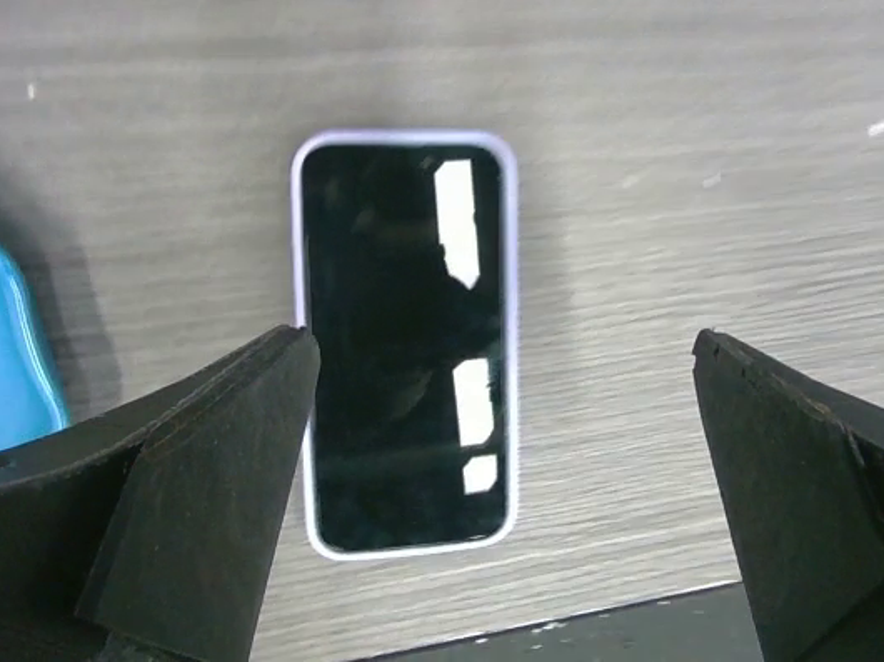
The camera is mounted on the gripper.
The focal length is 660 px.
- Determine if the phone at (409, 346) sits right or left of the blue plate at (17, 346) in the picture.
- right
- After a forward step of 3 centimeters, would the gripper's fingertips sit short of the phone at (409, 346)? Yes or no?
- yes
